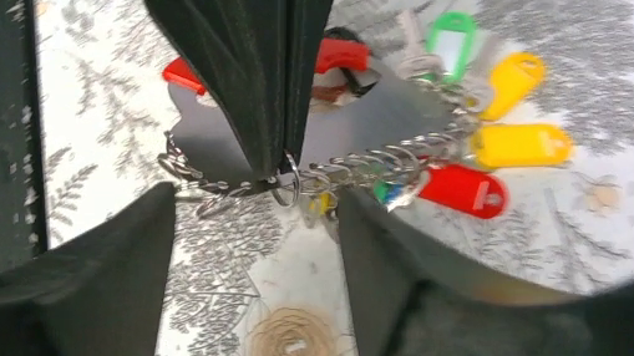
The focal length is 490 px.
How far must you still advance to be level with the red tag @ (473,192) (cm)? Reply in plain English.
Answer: Along the tool axis, the red tag @ (473,192) sits beyond the tool tip by 4.2 cm.
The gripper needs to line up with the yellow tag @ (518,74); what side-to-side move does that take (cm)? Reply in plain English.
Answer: The left/right gap between the gripper fingers and the yellow tag @ (518,74) measures 12.5 cm right.
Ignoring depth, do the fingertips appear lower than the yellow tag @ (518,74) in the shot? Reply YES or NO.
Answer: YES.
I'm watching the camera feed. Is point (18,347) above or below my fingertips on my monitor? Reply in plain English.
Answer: Point (18,347) appears below the fingertips in the picture.
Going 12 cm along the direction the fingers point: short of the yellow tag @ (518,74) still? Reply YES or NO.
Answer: NO.
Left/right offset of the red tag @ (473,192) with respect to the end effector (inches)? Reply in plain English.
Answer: Lining my fingers up with the red tag @ (473,192) takes a sideways move of 3.9 in right.
